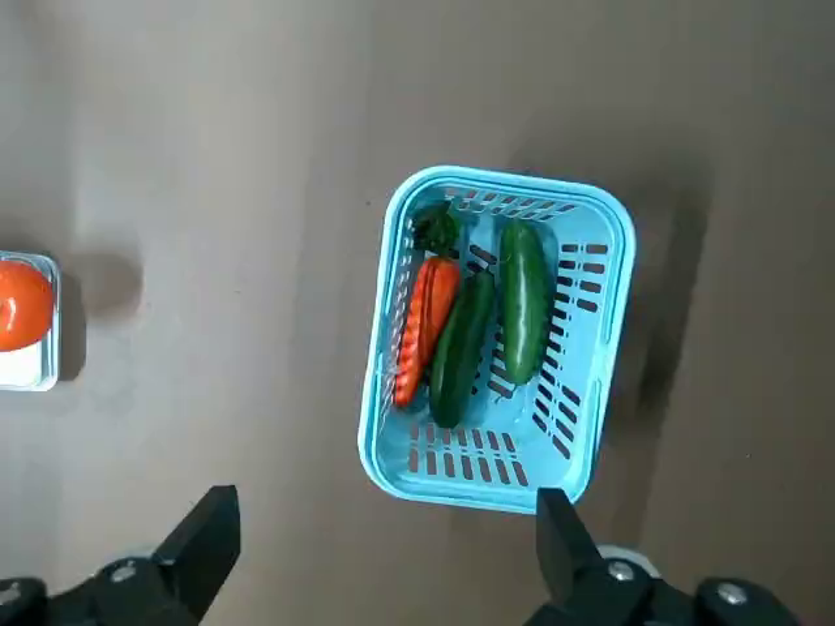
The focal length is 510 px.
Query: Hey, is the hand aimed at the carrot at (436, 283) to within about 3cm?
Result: No.
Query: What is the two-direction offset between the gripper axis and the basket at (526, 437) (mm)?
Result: right 120, down 118
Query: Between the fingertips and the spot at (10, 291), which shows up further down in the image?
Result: The fingertips.
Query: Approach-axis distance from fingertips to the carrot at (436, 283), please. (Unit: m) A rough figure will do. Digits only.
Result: 0.36
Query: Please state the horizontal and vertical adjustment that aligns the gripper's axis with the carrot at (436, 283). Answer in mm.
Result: right 25, up 45
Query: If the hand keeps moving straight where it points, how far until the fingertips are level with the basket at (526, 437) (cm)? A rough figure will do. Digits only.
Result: 37
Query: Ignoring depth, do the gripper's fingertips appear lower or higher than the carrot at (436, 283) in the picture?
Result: Lower.
